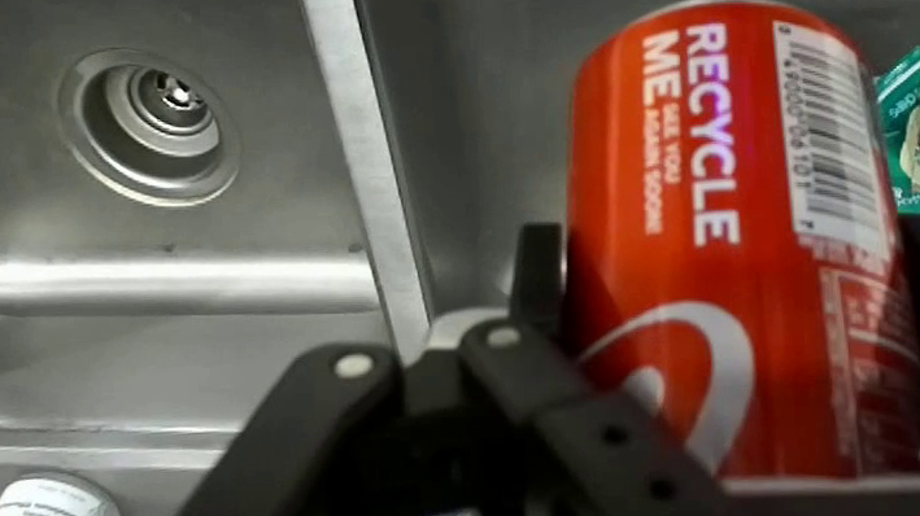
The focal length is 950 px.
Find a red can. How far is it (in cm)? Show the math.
Position in the image: (720, 153)
Edge pixels: (568, 249), (898, 232)
Size in pixels = sqrt((898 - 568)^2 + (249 - 232)^2) = 330 px
Physical size: about 5.1 cm
Distance = focal length * physical size / size in pixels = 950 * 5.1 / 330 = 14.7 cm
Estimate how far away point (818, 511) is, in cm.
9.2
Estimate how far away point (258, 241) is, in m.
0.629
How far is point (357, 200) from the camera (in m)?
0.446
